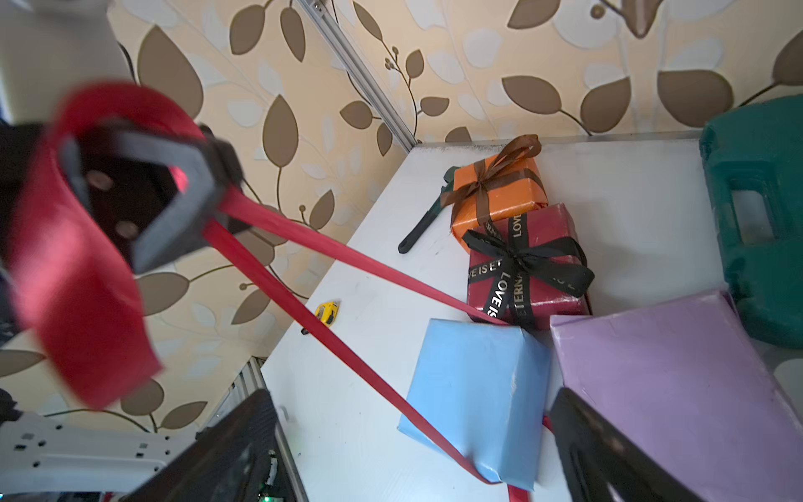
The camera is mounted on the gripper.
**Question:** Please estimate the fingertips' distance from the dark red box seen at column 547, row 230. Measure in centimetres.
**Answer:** Roughly 32.4 centimetres.

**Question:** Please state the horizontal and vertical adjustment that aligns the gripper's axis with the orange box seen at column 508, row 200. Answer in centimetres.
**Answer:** Move the gripper 14.7 centimetres to the right and 4.3 centimetres down.

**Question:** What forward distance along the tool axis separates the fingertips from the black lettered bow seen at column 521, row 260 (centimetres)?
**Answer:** Roughly 24.2 centimetres ahead of the tips.

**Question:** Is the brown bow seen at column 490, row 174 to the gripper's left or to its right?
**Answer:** The brown bow seen at column 490, row 174? right.

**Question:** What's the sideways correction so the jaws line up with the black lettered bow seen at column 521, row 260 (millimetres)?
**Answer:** 137 millimetres to the right or so.

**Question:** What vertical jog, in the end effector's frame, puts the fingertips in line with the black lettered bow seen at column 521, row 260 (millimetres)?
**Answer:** It's 82 millimetres down.

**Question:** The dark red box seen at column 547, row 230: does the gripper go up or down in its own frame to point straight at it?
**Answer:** Shift down.

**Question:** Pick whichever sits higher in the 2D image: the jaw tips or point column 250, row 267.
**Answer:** Point column 250, row 267 is higher in the 2D image.

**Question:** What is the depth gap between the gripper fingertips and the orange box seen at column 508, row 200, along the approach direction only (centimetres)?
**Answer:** Looks like 34.3 centimetres.

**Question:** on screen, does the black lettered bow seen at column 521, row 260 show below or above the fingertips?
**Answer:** In the photo, the black lettered bow seen at column 521, row 260 is above the fingertips.

